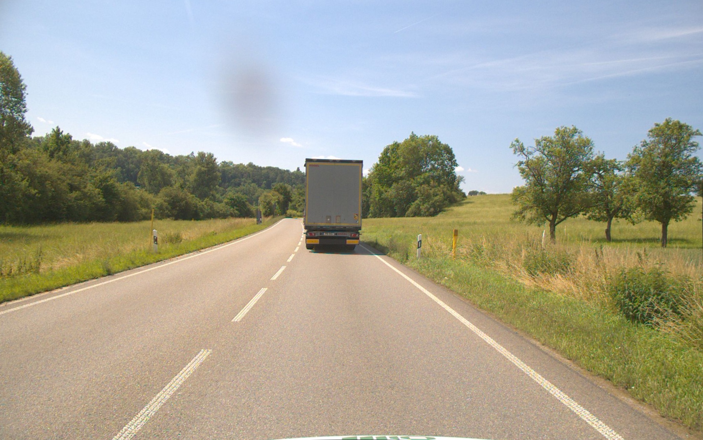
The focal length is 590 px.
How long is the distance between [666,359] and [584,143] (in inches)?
1008

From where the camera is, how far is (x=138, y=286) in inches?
502

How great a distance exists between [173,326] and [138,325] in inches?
18.1

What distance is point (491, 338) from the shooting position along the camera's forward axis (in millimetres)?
7720

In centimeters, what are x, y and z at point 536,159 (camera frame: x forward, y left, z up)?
(3205, -974, 292)

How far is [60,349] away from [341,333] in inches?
135

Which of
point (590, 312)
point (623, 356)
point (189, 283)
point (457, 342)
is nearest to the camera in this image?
point (623, 356)

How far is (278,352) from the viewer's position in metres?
6.70

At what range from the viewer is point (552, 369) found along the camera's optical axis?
20.3ft

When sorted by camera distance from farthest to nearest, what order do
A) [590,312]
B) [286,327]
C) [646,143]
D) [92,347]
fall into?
[646,143] → [590,312] → [286,327] → [92,347]

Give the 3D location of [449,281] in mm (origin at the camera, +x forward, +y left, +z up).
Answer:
(14422, -2254, -1499)

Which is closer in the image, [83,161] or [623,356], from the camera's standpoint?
[623,356]

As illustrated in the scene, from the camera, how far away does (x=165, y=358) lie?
6.41m

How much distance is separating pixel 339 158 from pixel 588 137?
13.3 meters

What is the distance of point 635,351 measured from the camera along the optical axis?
6333 millimetres

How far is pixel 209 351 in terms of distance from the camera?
6745 millimetres

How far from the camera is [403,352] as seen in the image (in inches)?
273

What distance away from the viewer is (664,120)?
1167 inches

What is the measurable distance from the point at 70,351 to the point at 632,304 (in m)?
7.42

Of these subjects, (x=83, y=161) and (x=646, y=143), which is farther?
(x=83, y=161)

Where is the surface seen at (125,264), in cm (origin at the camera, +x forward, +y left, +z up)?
(1620, 636, -126)

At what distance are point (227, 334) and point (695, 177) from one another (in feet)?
89.3

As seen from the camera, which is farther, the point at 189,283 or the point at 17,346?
the point at 189,283
